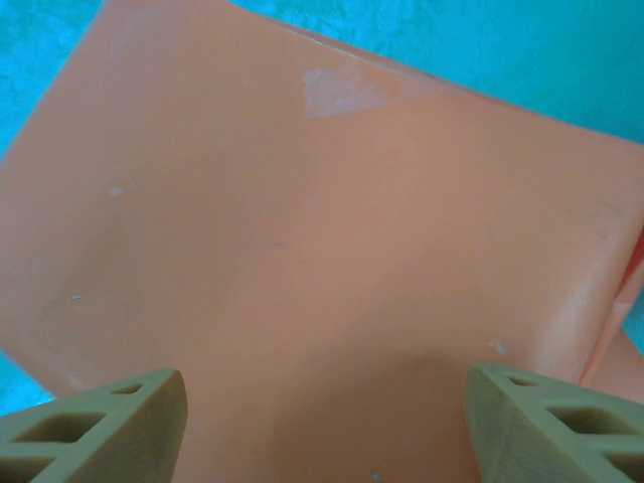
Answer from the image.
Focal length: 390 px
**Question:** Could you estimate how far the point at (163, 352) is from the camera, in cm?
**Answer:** approximately 11.6 cm

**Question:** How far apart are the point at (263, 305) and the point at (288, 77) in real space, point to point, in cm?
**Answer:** approximately 7.4 cm

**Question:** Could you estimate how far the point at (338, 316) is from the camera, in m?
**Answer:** approximately 0.106 m

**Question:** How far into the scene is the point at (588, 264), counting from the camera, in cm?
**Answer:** approximately 9.7 cm

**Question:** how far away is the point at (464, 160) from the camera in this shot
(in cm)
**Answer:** approximately 11.0 cm

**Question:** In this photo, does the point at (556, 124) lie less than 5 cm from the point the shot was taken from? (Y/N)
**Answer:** N

